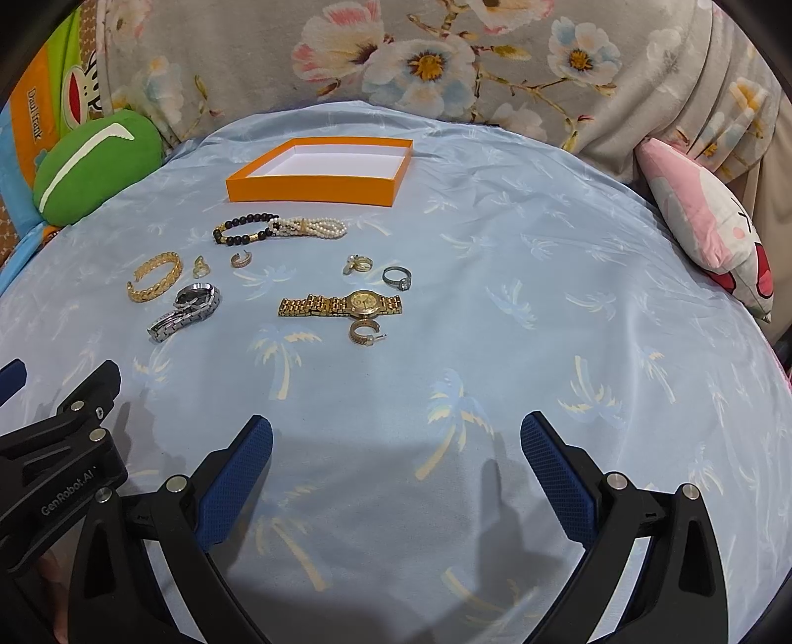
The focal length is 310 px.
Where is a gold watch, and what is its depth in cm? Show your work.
Pixel: (364, 305)
Edge pixels: (280, 304), (401, 304)
Size in the image = 401 − 280 = 121 px
Real size ≈ 7.8 cm
Depth = focal length × real size / size in the image = 310 × 7.8 / 121 = 20.0 cm
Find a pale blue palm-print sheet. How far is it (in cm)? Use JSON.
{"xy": [400, 517], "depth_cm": 11.0}
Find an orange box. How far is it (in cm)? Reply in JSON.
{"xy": [287, 166], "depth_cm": 39.8}
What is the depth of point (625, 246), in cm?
32.1
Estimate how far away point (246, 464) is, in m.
0.088
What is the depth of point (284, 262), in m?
0.226
